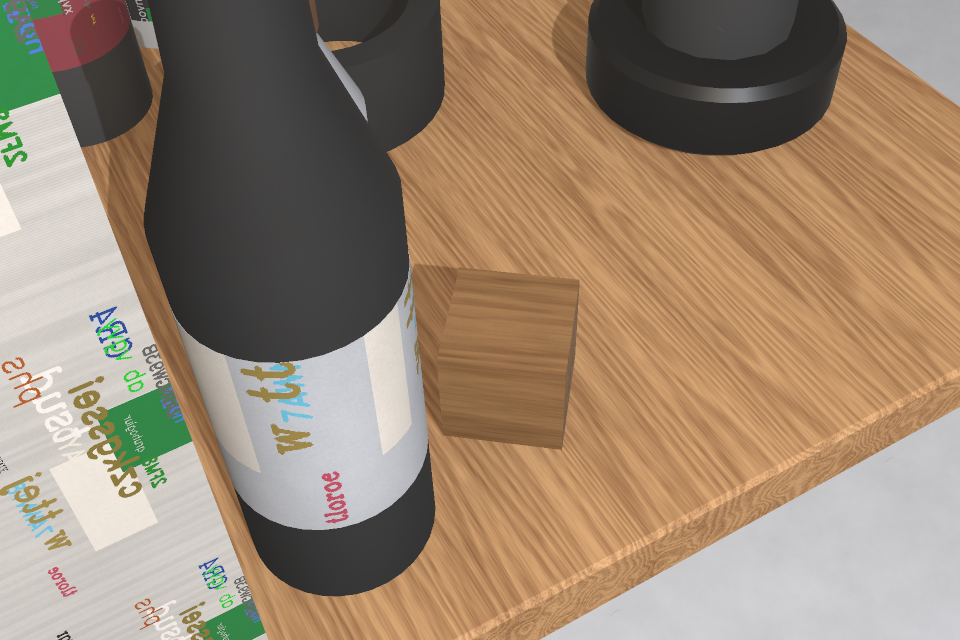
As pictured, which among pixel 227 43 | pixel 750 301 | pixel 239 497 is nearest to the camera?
pixel 227 43

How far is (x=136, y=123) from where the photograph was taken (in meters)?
0.499

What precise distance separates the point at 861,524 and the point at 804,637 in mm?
136

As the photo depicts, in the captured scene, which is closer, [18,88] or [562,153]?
[18,88]

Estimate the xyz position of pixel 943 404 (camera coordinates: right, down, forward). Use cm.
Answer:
(16.9, 3.1, 41.1)

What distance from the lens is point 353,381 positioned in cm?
27.3

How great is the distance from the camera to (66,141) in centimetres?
16.3

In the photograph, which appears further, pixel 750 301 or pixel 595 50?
pixel 595 50

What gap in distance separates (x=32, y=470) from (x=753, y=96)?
1.090ft

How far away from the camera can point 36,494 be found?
8.20 inches

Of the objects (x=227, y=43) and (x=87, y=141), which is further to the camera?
(x=87, y=141)

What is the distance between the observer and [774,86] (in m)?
0.451

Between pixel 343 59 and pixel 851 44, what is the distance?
24.1 cm

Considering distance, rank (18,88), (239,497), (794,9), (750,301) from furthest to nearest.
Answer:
(794,9) > (750,301) > (239,497) > (18,88)

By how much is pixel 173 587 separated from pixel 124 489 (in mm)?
40

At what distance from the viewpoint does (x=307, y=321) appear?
0.825 ft

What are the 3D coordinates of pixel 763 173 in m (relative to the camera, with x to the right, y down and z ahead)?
(0.118, -0.061, 0.468)

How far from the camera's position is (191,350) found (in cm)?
27.3

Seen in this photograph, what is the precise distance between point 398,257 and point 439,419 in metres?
0.135

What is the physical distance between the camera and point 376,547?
13.08 inches

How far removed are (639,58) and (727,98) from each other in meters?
0.041

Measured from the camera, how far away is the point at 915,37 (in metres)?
1.577

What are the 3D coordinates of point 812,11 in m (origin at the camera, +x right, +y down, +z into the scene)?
(0.142, -0.132, 0.482)
